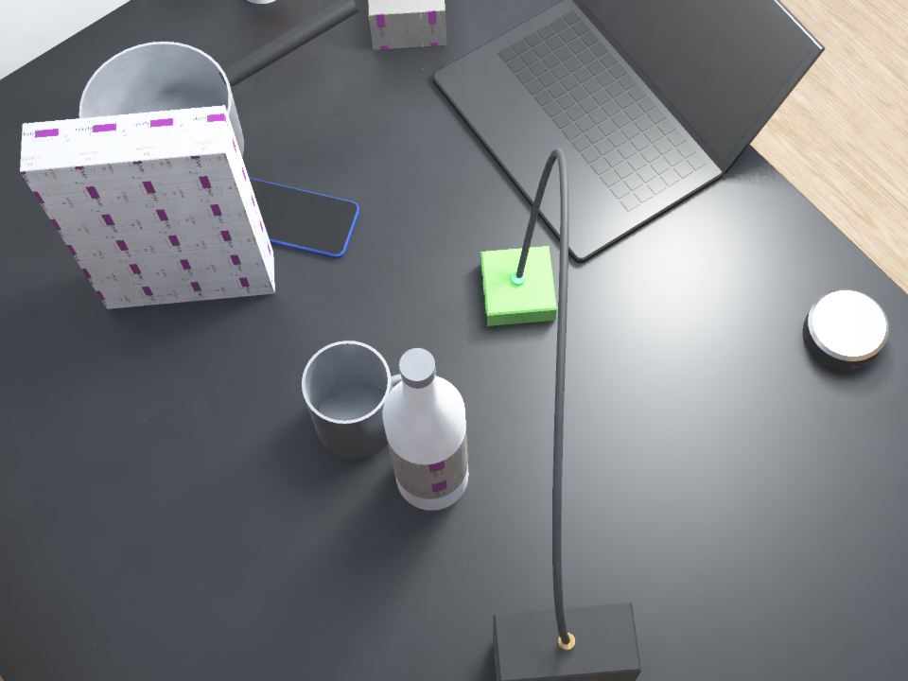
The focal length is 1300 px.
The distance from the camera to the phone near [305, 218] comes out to one hundred forty-eight centimetres.
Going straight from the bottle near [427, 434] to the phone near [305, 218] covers forty-two centimetres.
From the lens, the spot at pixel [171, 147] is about one hundred nineteen centimetres away.
